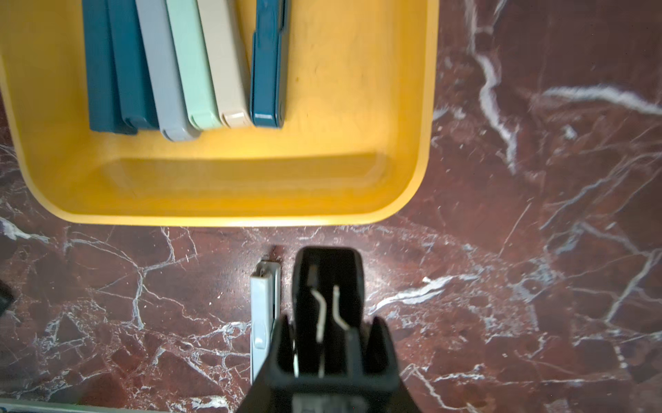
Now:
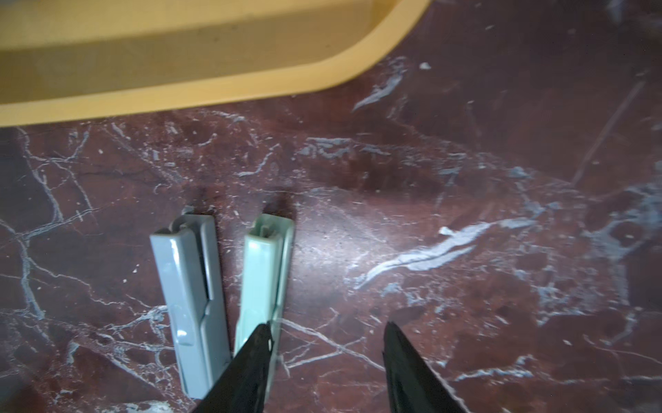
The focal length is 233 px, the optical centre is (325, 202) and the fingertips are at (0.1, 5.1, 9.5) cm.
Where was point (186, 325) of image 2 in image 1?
[263, 335]
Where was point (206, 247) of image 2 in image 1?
[276, 284]
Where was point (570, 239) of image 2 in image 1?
[500, 288]
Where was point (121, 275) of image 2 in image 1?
[208, 300]
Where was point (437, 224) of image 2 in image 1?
[421, 275]
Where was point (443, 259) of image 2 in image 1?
[425, 297]
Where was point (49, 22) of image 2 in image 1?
[194, 147]
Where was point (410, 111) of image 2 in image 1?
[405, 210]
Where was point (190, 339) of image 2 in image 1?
[263, 345]
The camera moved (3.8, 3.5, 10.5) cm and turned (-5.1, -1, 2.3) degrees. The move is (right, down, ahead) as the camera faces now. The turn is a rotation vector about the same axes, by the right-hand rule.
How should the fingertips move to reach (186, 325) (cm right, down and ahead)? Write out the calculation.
Match in image 1: (263, 335)
Lens distortion: small
Corrected for the turn = (263, 335) rotated by (5.1, 1, -2.3) degrees = (275, 310)
Disparity in x = 275 - 186 = 89 px
Pixels from centre = 275 - 325 = -50 px
Depth = (focal length * move right - pixels from centre * move ahead) / disparity = (233 * 3.8 - (-50) * 10.5) / 89 = (885.4 - (-525)) / 89 = 1410.4 / 89 = 15.8 cm
Right of the camera: about -9.4 cm
Down from the camera: about 7.8 cm
From the fingertips = (right, down, depth) - fingertips = (-9.4, 7.8, 15.8) - (0.1, 5.1, 9.5) = (-9.5, 2.7, 6.3) cm
Is that point where the fingertips would close? no
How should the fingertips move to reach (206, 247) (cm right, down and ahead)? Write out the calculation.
Match in image 1: (276, 284)
Lens distortion: small
Corrected for the turn = (276, 284) rotated by (5.1, 1, -2.3) degrees = (284, 263)
Disparity in x = 284 - 206 = 78 px
Pixels from centre = 284 - 325 = -41 px
Depth = (focal length * move right - pixels from centre * move ahead) / disparity = (233 * 3.8 - (-41) * 10.5) / 78 = (885.4 - (-430.5)) / 78 = 1315.9 / 78 = 16.9 cm
Right of the camera: about -8.6 cm
Down from the camera: about 3.0 cm
From the fingertips = (right, down, depth) - fingertips = (-8.6, 3.0, 16.9) - (0.1, 5.1, 9.5) = (-8.7, -2.1, 7.4) cm
Is that point where the fingertips would close? no
